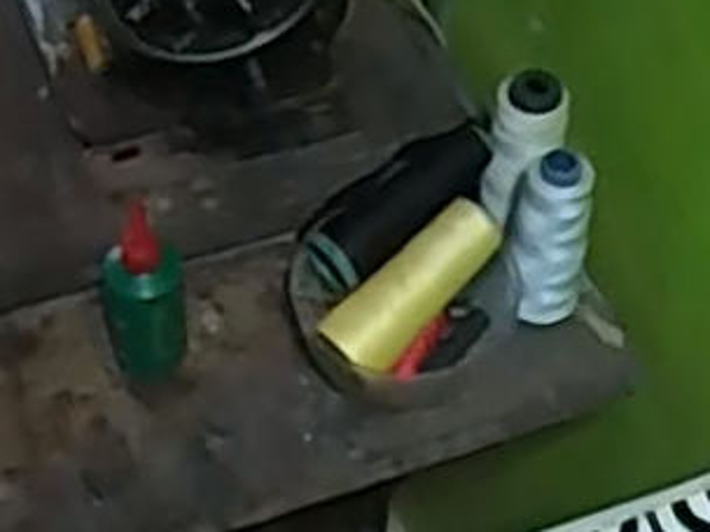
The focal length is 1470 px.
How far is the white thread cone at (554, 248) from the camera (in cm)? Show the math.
Endpoints: (556, 148), (538, 327)
True size ≈ 9.9 cm
Size in the image = √((556 − 538)² + (327 − 148)²) = 180 px
Depth = focal length × true size ÷ size in the image = 1470 × 9.9 ÷ 180 = 80.8 cm
